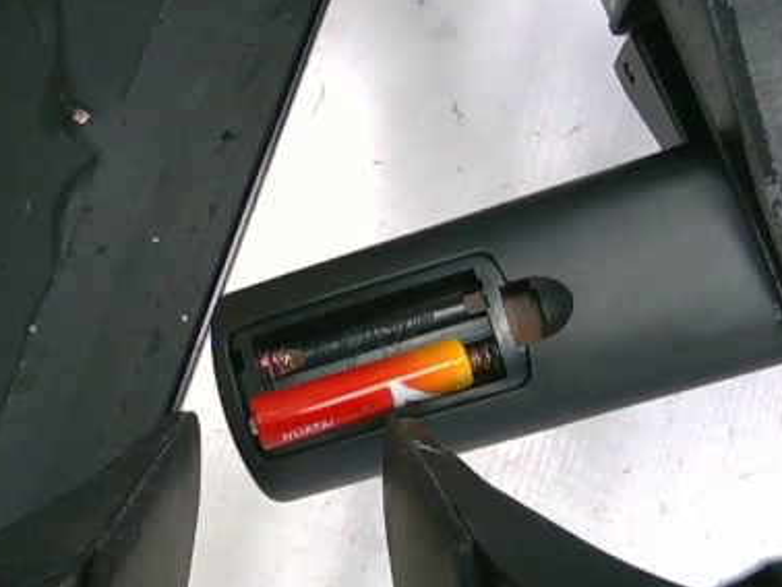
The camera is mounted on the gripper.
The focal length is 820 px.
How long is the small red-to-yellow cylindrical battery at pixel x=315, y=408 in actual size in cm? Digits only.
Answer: 4.4
